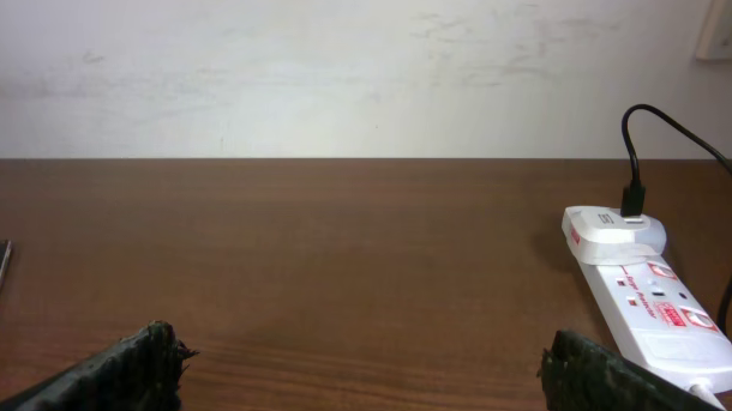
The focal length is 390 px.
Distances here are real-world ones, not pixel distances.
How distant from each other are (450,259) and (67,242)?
457 millimetres

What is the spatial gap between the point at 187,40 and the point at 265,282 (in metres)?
0.422

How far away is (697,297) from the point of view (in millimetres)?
327

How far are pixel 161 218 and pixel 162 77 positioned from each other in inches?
10.11

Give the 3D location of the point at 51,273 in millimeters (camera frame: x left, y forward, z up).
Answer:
(343, 420, -74)

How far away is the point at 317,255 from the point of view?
41.5 centimetres

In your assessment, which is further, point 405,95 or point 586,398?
point 405,95

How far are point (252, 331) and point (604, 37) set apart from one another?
0.554 m

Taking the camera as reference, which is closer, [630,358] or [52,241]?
[630,358]

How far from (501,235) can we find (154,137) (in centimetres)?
59.4

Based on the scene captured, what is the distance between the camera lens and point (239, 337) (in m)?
0.324

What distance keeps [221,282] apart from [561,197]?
0.411 meters

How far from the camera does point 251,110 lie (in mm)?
627

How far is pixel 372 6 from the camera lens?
530 mm

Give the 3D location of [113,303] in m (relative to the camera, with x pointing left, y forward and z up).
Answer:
(0.242, 0.371, -0.094)

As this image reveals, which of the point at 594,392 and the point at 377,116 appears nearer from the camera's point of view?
the point at 594,392

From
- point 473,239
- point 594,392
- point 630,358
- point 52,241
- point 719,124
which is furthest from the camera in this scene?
point 719,124

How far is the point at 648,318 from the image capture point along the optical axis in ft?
0.912

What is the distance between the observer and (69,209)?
55.3 cm

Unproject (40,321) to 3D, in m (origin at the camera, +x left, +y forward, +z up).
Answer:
(0.300, 0.356, -0.107)

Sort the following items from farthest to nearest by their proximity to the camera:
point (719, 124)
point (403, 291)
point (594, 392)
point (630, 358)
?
point (719, 124), point (403, 291), point (630, 358), point (594, 392)

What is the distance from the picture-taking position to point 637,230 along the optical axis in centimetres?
32.1

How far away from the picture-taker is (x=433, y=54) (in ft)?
1.797
